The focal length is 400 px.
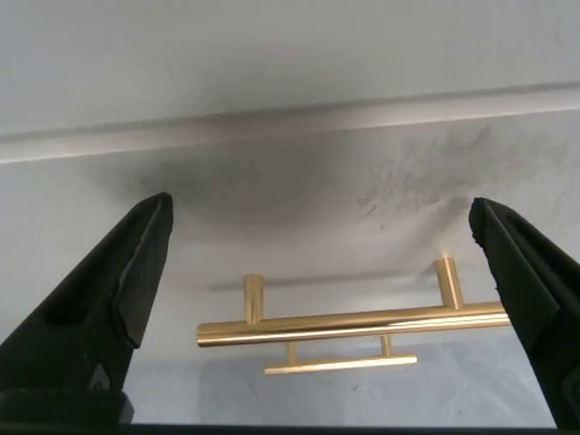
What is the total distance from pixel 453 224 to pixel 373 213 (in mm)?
33

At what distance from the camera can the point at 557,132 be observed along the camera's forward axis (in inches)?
4.76

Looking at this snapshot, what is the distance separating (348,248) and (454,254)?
1.85 inches

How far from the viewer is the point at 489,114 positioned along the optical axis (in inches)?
4.59

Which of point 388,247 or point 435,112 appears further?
point 388,247

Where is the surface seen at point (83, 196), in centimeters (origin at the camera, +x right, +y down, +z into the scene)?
(-7.2, -0.7, 13.9)

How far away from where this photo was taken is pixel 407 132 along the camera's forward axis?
0.121m

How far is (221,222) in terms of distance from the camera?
152mm

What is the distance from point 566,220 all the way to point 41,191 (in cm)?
19.4

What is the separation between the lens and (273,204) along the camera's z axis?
0.473ft

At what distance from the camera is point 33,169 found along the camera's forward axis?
0.131m

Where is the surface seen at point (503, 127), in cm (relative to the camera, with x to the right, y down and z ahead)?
(6.5, -2.8, 11.9)

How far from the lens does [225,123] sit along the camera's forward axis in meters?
0.119

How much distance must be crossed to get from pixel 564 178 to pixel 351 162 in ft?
0.250

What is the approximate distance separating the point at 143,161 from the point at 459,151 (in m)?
0.102

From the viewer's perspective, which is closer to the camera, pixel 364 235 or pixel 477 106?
pixel 477 106

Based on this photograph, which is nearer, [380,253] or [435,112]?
[435,112]

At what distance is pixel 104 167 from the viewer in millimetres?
130

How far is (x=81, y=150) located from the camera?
126 millimetres

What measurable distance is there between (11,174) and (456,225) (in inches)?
6.34

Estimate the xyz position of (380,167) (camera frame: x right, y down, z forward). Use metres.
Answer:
(0.030, -0.017, 0.131)
